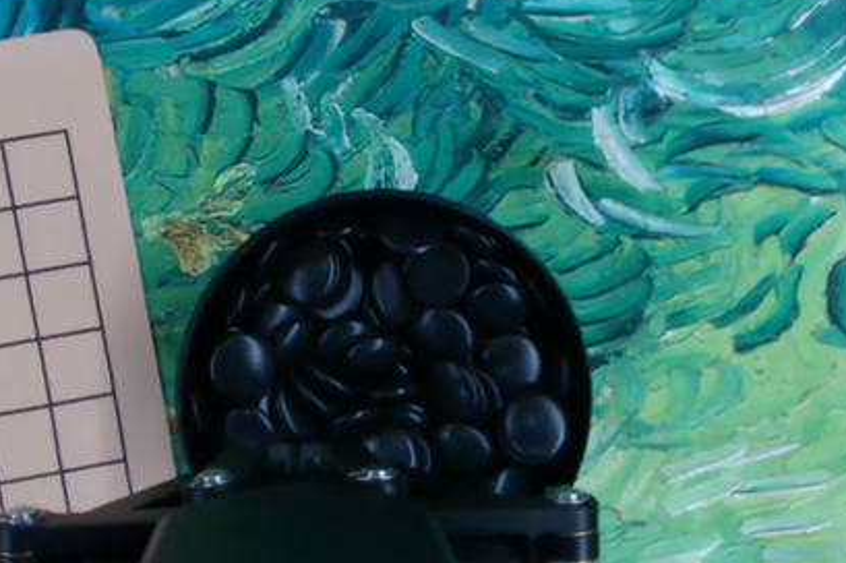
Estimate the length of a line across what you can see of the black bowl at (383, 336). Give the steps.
Real size ≈ 12.5 cm
Edge pixels: (192, 318), (583, 355)
Apparent size = sqrt((583 - 192)^2 + (355 - 318)^2) = 393 px
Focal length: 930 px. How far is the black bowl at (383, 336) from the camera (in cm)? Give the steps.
Distance from the camera = focal length * real size / apparent size = 930 * 12.5 / 393 = 29.6 cm
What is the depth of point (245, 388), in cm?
29.8
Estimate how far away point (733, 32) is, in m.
0.34
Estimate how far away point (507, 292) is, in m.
0.30
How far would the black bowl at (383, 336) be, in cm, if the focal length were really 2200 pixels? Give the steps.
Distance from the camera = focal length * real size / apparent size = 2200 * 12.5 / 393 = 70.0 cm
